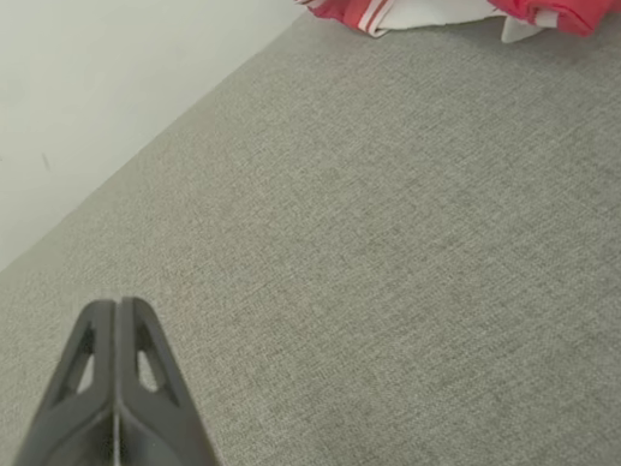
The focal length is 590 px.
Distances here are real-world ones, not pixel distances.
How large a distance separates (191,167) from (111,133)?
11.49 inches

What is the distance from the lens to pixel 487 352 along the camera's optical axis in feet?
0.63

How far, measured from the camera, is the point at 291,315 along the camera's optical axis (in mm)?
231

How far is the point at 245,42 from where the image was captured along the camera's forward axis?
1.995ft

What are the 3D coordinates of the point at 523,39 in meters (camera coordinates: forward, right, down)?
(0.270, 0.081, -0.077)

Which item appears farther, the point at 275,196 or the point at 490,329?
the point at 275,196

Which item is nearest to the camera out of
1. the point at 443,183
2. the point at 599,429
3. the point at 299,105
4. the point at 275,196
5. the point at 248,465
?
the point at 599,429

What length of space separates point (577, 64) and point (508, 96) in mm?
24

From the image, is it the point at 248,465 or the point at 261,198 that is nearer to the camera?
the point at 248,465

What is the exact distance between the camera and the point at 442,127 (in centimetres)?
26.1

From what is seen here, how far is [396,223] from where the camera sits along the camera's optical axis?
0.24 metres

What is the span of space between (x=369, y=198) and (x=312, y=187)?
0.103 ft

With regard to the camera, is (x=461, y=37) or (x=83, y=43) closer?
(x=461, y=37)

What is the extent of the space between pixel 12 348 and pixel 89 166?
0.33 meters

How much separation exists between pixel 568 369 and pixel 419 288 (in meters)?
0.05

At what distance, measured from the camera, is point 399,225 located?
0.24 m

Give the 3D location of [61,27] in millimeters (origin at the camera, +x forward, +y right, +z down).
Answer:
(536, -234, -202)

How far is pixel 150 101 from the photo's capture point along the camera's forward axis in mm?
603

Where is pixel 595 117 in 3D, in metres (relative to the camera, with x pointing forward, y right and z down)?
(0.228, 0.090, -0.038)

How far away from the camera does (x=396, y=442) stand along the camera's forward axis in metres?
0.18

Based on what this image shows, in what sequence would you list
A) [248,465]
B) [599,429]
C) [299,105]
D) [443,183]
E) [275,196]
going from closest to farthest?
[599,429] → [248,465] → [443,183] → [275,196] → [299,105]

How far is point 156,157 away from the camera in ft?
1.32

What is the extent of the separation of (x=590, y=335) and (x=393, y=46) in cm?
19.2
